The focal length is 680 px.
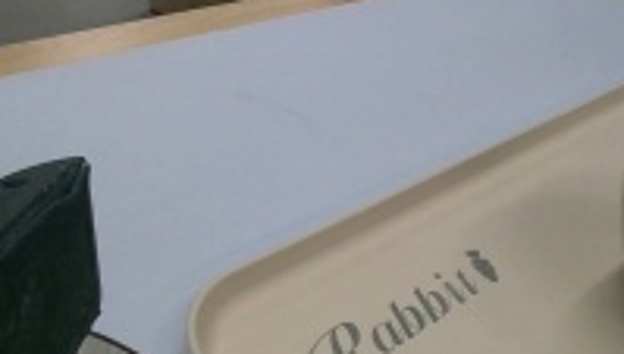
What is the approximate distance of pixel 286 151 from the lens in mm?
348

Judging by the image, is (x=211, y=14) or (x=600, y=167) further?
(x=211, y=14)

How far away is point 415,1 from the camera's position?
0.569 meters

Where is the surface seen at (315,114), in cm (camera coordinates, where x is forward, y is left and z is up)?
(38.6, -0.2, 3.6)

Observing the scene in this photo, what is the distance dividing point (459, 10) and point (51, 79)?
0.328m

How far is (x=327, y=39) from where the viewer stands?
1.580ft

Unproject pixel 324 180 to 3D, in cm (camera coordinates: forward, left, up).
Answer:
(32.9, -0.6, -0.1)

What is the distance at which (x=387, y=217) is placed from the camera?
0.969 ft

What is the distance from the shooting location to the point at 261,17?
1.801ft

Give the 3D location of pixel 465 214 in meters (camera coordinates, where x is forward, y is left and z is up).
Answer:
(0.309, -0.070, -0.017)

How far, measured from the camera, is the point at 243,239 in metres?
0.286

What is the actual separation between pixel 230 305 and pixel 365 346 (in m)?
0.050

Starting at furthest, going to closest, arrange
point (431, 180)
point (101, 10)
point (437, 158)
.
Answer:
point (101, 10) → point (437, 158) → point (431, 180)

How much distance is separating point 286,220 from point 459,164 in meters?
0.089

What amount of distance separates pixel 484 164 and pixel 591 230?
5.9cm

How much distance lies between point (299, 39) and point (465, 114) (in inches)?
5.51

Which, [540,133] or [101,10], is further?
[101,10]

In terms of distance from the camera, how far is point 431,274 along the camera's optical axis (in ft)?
0.895

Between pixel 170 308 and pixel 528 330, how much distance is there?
0.429 feet

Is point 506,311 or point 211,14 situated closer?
point 506,311

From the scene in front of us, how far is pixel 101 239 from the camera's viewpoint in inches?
11.00

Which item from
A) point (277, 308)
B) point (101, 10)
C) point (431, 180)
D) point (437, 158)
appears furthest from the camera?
point (101, 10)

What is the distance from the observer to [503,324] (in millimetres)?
252
